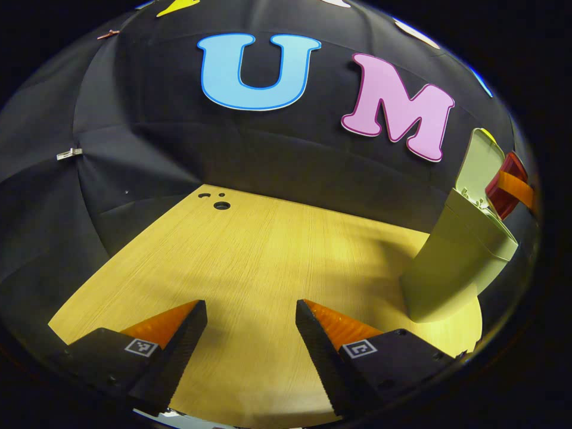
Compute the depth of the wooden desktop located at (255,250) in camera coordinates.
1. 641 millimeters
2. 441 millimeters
2.

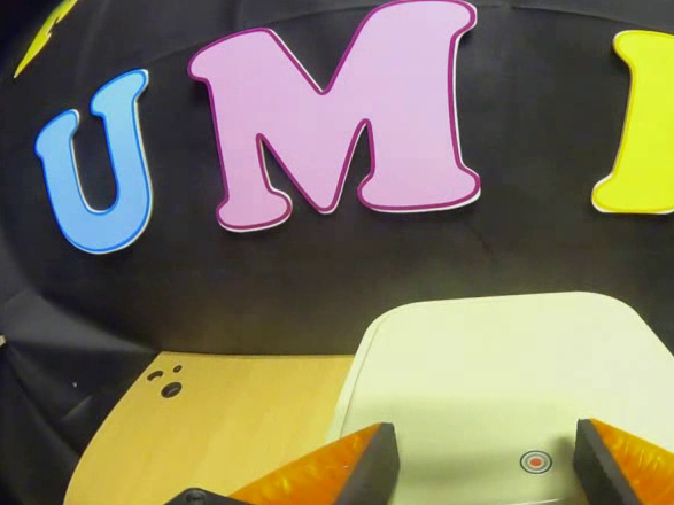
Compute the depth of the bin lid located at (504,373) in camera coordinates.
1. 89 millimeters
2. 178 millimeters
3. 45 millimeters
2.

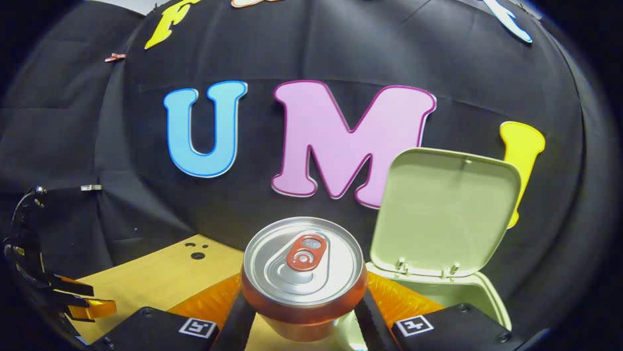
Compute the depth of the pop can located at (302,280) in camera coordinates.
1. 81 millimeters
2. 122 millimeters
1.

